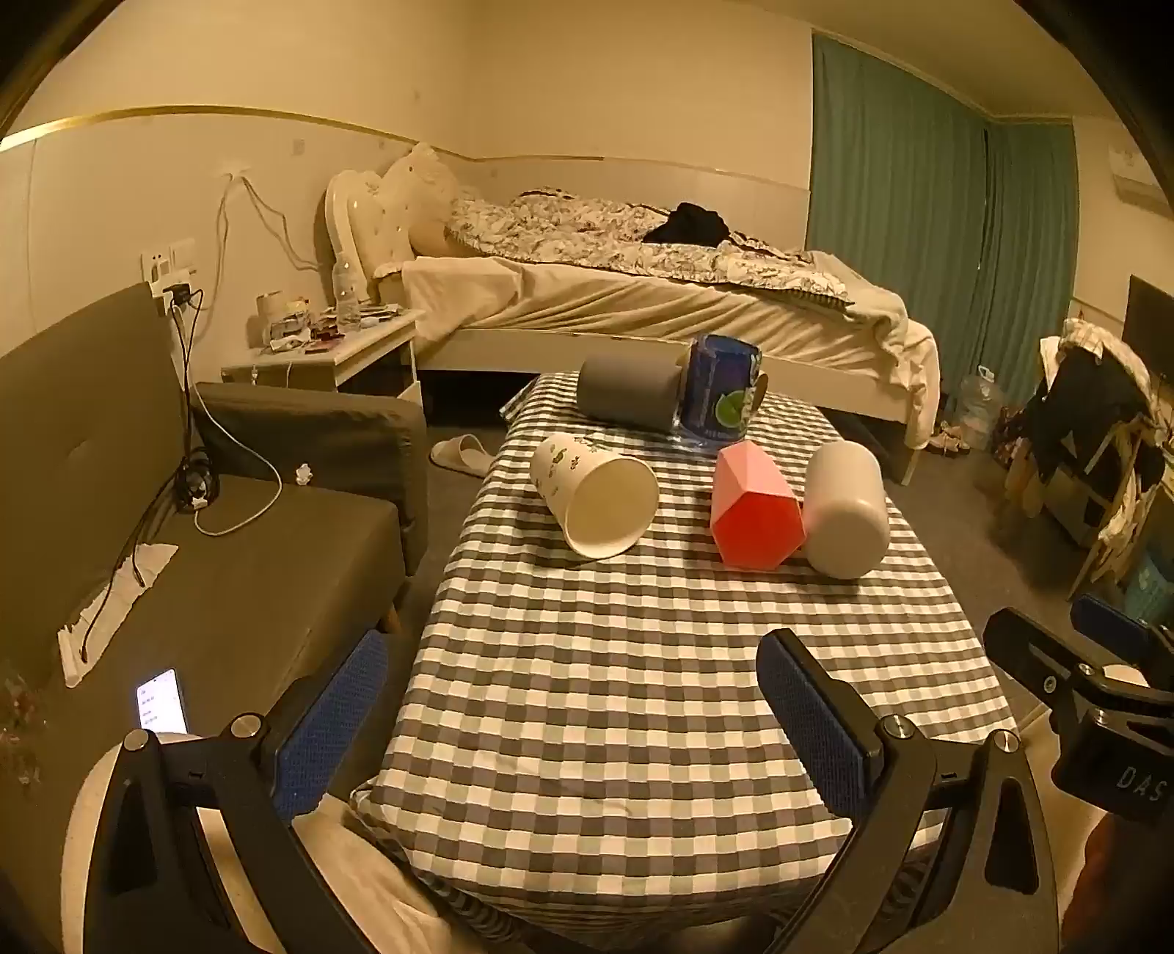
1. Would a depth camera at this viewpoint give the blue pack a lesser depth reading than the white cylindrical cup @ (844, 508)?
No.
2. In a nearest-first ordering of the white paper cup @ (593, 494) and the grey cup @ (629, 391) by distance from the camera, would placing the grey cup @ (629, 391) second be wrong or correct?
Correct.
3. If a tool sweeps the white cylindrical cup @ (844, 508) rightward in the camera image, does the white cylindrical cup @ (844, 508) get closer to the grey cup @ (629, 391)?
No.
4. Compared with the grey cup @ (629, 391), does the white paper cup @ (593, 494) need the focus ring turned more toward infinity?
No.
